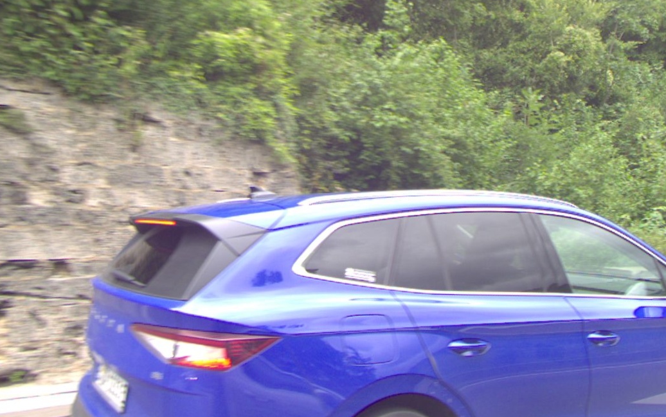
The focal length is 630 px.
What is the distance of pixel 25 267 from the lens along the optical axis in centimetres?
183

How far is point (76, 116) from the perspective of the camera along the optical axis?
21.1 feet

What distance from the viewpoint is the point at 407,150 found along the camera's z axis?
10743mm

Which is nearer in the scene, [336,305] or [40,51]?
[336,305]

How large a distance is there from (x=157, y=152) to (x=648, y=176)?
14360 millimetres

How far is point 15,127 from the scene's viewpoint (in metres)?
6.07

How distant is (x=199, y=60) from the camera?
7457 mm

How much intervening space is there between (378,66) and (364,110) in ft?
2.37

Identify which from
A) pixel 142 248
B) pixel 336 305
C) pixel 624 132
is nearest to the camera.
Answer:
pixel 142 248

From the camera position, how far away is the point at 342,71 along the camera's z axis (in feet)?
35.8

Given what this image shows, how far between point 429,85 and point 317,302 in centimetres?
1033

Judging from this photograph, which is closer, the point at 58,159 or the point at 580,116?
the point at 58,159

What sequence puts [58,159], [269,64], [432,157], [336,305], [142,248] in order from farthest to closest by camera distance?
[432,157] > [269,64] > [58,159] > [336,305] > [142,248]

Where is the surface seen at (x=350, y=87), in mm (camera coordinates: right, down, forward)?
(271, -1934, 10669)

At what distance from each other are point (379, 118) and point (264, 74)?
2230 millimetres

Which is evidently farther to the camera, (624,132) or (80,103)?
(624,132)

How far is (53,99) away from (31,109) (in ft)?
0.78

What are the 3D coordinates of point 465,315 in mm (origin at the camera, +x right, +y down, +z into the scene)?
(567, 442, 2774)

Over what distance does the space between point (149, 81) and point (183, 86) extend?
0.40 meters

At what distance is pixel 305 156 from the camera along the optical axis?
9117 millimetres

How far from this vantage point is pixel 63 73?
21.2ft

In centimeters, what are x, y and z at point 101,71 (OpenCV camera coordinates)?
(-252, -144, 676)

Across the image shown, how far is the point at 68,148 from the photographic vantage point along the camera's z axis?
6.26 m
